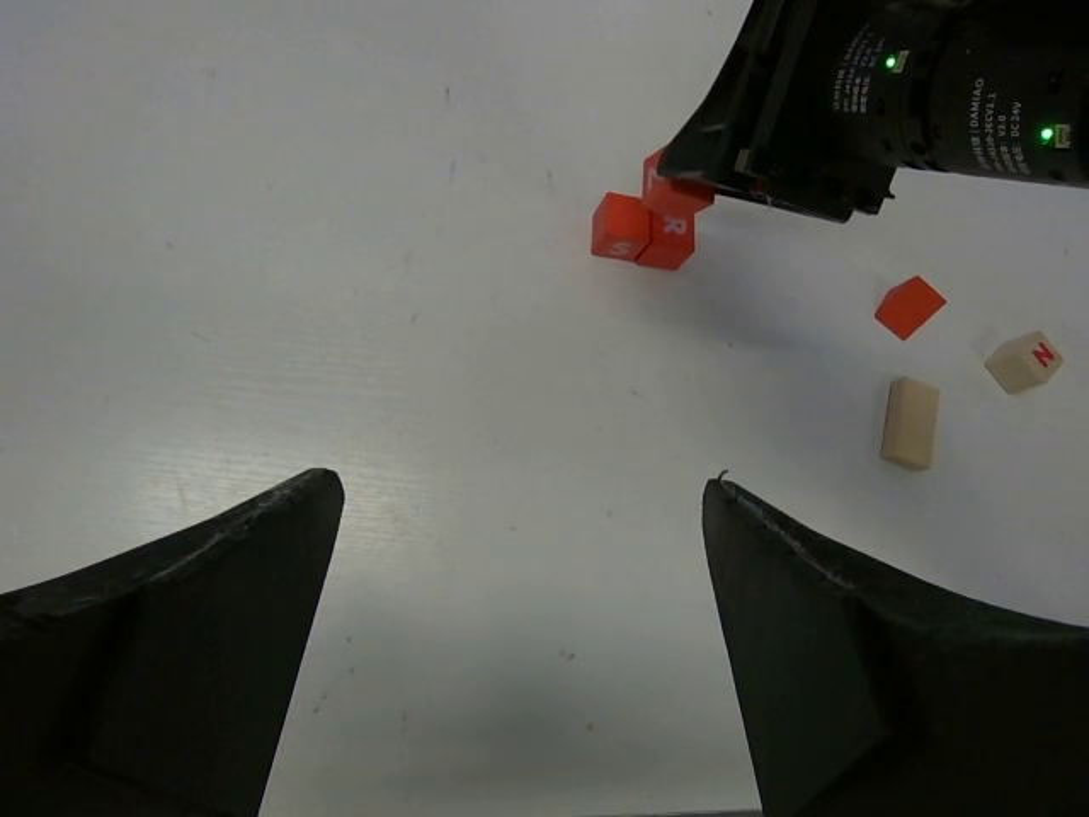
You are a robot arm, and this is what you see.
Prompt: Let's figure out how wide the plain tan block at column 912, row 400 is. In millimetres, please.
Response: 35

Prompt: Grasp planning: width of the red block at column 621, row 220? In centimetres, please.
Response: 3.6

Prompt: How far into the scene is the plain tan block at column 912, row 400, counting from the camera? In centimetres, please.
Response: 45.4

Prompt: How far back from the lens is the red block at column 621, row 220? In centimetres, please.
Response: 40.7

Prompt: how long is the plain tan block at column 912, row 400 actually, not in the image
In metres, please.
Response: 0.061

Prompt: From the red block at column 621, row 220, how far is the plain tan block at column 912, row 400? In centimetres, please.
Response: 23.7

